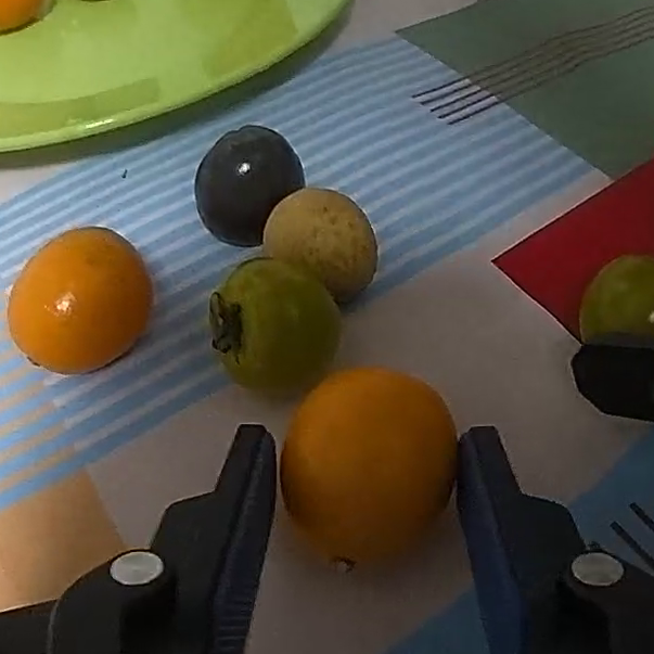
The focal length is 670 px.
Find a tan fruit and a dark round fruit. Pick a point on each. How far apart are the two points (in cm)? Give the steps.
Tan fruit: at (321, 231), depth ≈ 15.0 cm
Dark round fruit: at (249, 168), depth ≈ 16.2 cm
Offset across the image ≈ 2.5 cm
Depth offset = 16.2 - 15.0 = 1.2 cm
Total distance = sqrt(offset across the image^2 + depth offset^2) = sqrt(2.5^2 + 1.2^2) = 2.8 cm
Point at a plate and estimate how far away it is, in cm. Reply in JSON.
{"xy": [99, 65], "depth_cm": 23.1}
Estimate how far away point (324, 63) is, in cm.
23.5
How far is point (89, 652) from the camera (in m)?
0.061
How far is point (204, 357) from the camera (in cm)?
15.2
